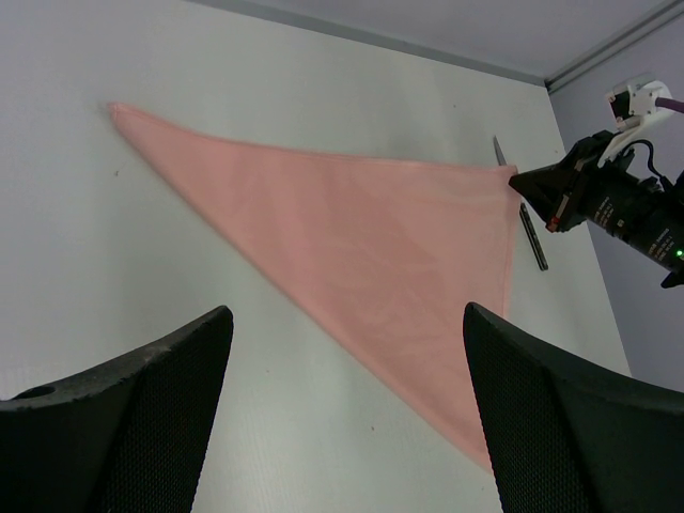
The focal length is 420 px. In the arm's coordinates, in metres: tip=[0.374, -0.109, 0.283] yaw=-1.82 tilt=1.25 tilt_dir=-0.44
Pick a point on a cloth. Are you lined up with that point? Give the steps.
Cloth: pixel (381, 246)
Going straight down, the gripper lands at: (193, 363)
Gap right in the image ≈ 0.205 m
Gap up in the image ≈ 0.148 m
Image right, in the arm's axes = (cos(yaw), sin(yaw)) = (cos(-1.82), sin(-1.82)) = (-0.247, -0.969)
Image up, in the arm's axes = (-sin(yaw), cos(yaw)) = (0.969, -0.247)
Move = gap right × image right + gap up × image up = 0.205 × (-0.247, -0.969) + 0.148 × (0.969, -0.247) = (0.093, -0.235) m
Target = tip + move = (0.374, -0.109) + (0.093, -0.235) = (0.467, -0.344) m
Length of the move = √(0.093² + (-0.235)²) = 0.253 m
Lined up (within 0.02 m)? 0.253 ≥ 0.02, so no
